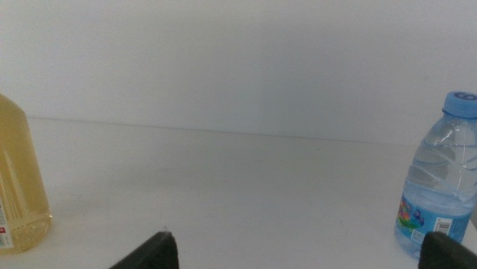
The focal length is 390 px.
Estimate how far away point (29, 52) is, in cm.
60.3
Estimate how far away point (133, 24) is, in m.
0.576
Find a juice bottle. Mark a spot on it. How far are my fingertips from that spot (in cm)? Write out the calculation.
Where the fingertips would meet: pixel (296, 265), depth ≈ 11.9 cm
Juice bottle: pixel (17, 184), depth ≈ 35.8 cm
Ahead = object depth - fingertip depth = 35.8 - 11.9 = 23.9 cm
Right of the fingertips ≈ -23.8 cm
Down from the fingertips ≈ -0.9 cm
Distance = √(ahead² + right² + down²) = √(23.9² + (-23.8)² + (-0.9)²) = 33.7 cm
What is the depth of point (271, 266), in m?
0.377
